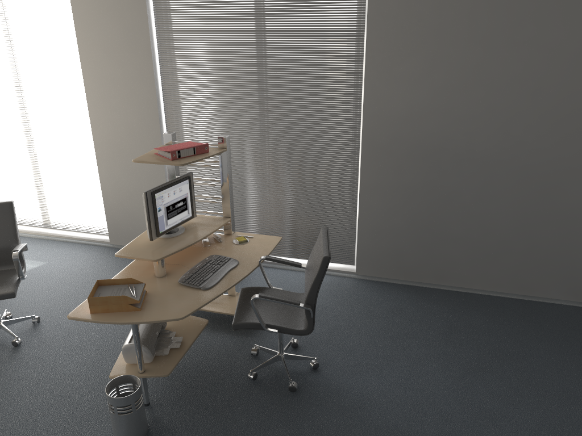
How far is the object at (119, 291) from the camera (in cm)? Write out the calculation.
Edges: (90, 293), (143, 290)
Real size ≈ 34.2 cm
Size in the image = √((143 − 90)² + (293 − 290)²) = 53 px
Focal length ≈ 500 px
Distance = focal length × real size ÷ size in the image = 500 × 34.2 ÷ 53 = 322.6 cm
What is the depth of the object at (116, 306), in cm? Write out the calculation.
Edges: (89, 309), (146, 295)
Real size ≈ 37.7 cm
Size in the image = √((146 − 89)² + (309 − 295)²) = 59 px
Distance = focal length × real size ÷ size in the image = 500 × 37.7 ÷ 59 = 319.5 cm
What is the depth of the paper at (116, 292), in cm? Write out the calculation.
Edges: (95, 292), (142, 291)
Real size ≈ 30.0 cm
Size in the image = √((142 − 95)² + (292 − 291)²) = 47 px
Distance = focal length × real size ÷ size in the image = 500 × 30.0 ÷ 47 = 319.1 cm
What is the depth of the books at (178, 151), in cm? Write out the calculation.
Edges: (157, 154), (208, 145)
Real size ≈ 39.3 cm
Size in the image = √((208 − 157)² + (154 − 145)²) = 52 px
Distance = focal length × real size ÷ size in the image = 500 × 39.3 ÷ 52 = 377.9 cm
